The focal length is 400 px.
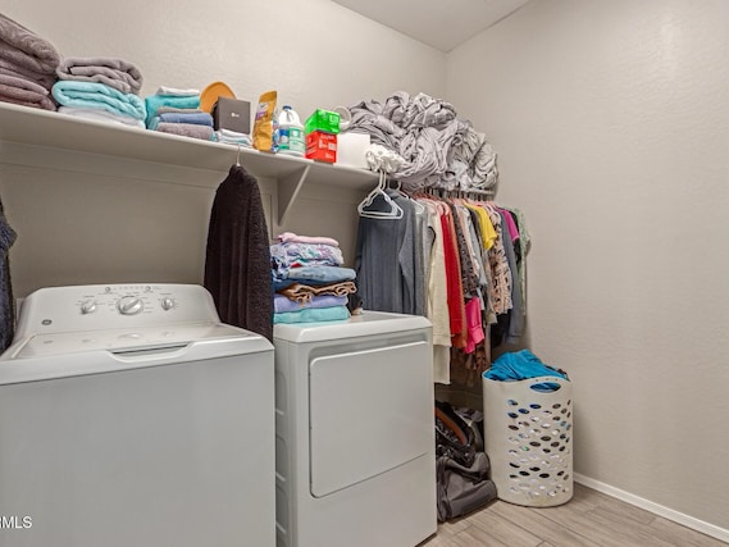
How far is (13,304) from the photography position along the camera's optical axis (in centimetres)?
123

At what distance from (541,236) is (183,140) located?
74.2 inches

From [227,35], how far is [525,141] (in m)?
1.69

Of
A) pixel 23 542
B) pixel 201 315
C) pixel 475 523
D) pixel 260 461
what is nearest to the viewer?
pixel 23 542

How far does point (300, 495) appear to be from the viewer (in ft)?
4.16

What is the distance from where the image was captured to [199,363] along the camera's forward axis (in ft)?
3.36

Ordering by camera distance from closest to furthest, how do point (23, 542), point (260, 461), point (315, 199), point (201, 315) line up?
point (23, 542), point (260, 461), point (201, 315), point (315, 199)

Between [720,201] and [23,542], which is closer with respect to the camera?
[23,542]

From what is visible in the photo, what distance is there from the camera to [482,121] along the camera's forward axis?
2572 mm

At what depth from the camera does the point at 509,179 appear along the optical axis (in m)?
2.44

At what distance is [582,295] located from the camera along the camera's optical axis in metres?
2.10

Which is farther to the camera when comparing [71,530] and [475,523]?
[475,523]

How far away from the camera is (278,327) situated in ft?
4.58

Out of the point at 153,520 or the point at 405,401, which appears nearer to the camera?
the point at 153,520

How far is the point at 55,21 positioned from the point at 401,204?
157 cm

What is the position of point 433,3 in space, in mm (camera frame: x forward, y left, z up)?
(2284, -393, 1546)

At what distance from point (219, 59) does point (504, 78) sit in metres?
1.65

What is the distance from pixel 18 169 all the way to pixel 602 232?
8.23ft

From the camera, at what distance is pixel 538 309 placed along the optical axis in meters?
2.29

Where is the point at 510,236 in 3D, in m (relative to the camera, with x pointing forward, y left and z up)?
(2.26, -0.82, 0.21)

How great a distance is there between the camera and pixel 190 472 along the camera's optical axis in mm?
997

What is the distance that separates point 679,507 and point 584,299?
97cm

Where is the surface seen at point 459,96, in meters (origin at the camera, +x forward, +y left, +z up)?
(2.73, -0.64, 1.20)
